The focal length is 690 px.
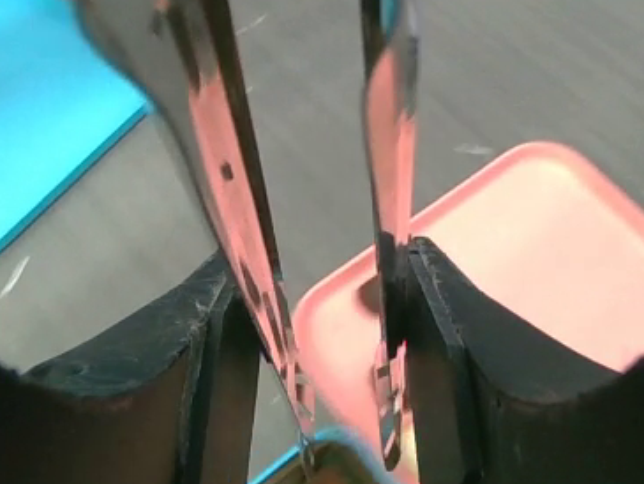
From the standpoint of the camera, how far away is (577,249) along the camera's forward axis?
0.415 m

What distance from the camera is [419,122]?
45.8cm

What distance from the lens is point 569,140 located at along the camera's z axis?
0.454 metres

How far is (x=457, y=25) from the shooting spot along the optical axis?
0.498 metres

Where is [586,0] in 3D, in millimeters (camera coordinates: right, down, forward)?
(206, -187, 512)

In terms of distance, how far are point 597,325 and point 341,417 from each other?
15.5cm

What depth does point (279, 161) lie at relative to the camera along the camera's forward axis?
445mm

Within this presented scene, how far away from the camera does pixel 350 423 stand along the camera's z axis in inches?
14.49

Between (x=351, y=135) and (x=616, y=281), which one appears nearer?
(x=616, y=281)

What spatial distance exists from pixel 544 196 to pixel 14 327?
0.322m

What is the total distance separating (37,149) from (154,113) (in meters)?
0.077

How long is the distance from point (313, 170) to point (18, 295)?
18.8 cm

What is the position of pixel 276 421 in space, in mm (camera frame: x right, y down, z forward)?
(-24, 93, 373)

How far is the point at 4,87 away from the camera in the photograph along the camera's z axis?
468 mm

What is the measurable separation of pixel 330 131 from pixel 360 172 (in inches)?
1.45

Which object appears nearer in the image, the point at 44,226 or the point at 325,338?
the point at 325,338

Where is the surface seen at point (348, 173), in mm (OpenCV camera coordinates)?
(17, -44, 441)

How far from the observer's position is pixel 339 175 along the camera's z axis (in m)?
0.440

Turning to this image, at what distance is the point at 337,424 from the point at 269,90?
22.6 cm

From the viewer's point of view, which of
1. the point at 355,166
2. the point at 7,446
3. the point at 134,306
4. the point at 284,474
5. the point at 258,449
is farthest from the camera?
the point at 355,166

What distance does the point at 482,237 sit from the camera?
418 mm

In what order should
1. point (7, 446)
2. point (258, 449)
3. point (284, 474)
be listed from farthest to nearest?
1. point (258, 449)
2. point (284, 474)
3. point (7, 446)
